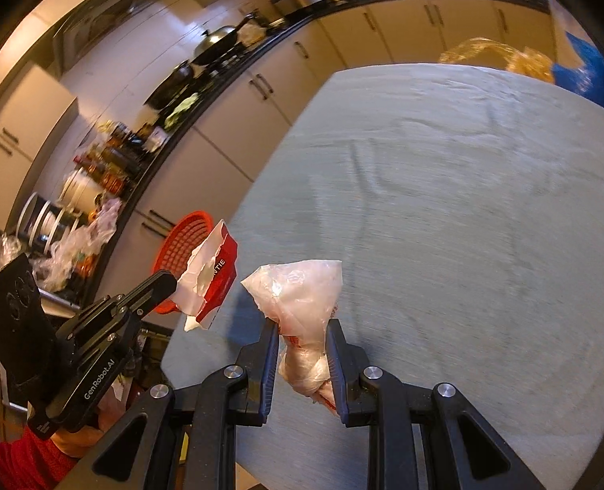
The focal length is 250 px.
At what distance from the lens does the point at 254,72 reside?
36.36 inches

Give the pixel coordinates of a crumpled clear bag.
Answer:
(300, 293)

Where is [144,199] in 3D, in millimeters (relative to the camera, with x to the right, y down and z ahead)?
(-569, -174, 745)

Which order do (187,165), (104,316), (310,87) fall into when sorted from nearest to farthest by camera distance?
(104,316)
(187,165)
(310,87)

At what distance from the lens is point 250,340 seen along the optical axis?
0.257m

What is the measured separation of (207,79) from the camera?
94.6 centimetres

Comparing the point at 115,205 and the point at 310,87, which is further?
the point at 310,87

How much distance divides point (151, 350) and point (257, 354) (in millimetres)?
1276

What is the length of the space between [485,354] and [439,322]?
0.052 metres

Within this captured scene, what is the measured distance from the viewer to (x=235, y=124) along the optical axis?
37.41 inches

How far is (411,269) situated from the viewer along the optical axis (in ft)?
0.684

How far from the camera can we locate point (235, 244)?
0.219 m

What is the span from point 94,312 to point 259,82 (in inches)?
45.86

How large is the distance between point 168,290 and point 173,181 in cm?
80.5

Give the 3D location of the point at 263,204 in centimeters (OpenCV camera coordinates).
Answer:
(-5.5, -6.0, 35.2)

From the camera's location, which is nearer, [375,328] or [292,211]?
[375,328]

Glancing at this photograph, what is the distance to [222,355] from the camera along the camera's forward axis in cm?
26.5

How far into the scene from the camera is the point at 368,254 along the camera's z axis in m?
0.238
